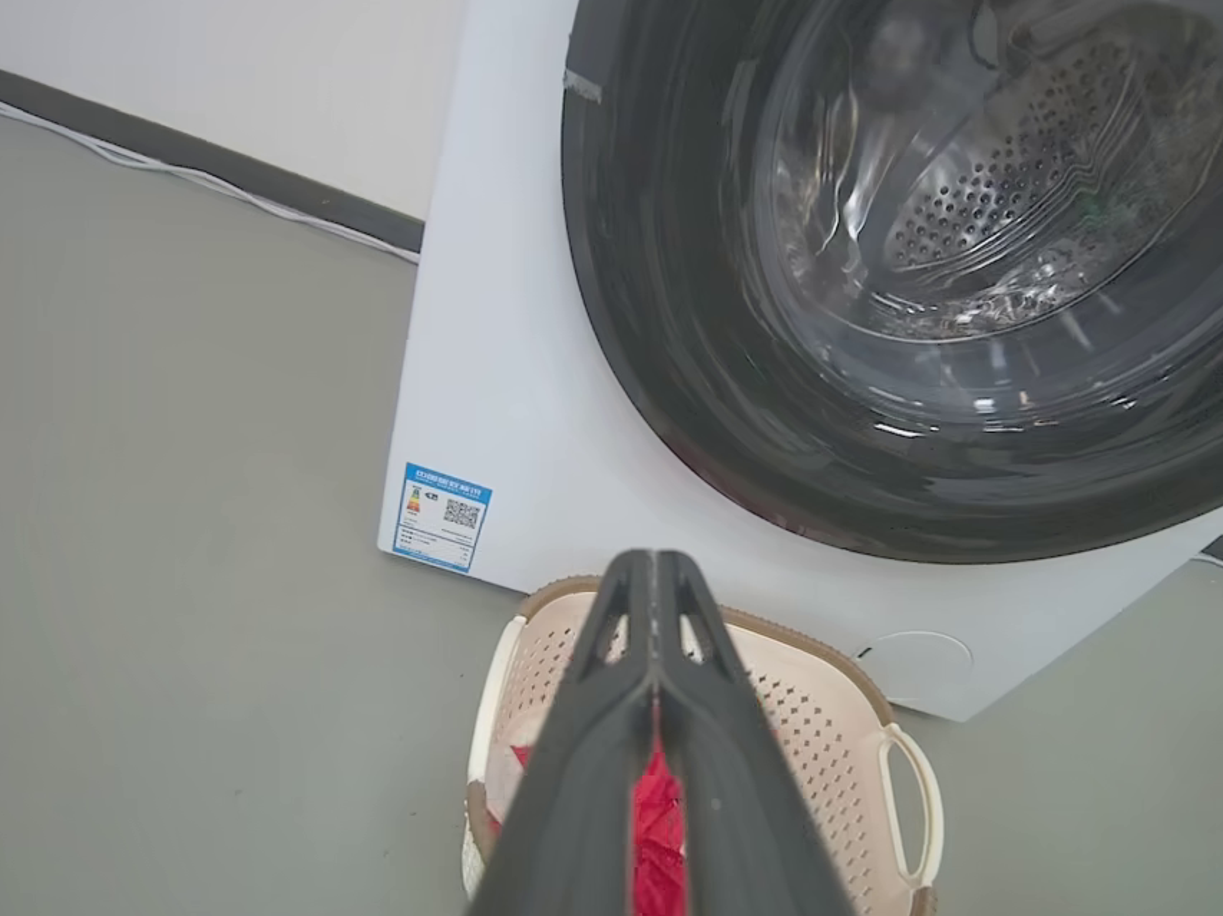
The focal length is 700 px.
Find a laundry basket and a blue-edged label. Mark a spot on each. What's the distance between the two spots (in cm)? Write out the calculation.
Laundry basket: at (820, 698), depth ≈ 55.9 cm
Blue-edged label: at (445, 501), depth ≈ 56.1 cm
Offset in the image plane ≈ 33.9 cm
Depth offset = 56.1 - 55.9 = 0.2 cm
Straight-line distance = sqrt(offset in the image plane^2 + depth offset^2) = sqrt(33.9^2 + 0.2^2) = 33.9 cm
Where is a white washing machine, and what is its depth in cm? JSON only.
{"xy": [942, 261], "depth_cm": 44.8}
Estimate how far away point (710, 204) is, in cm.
39.3
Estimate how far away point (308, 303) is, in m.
0.843
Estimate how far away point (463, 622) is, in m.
0.609
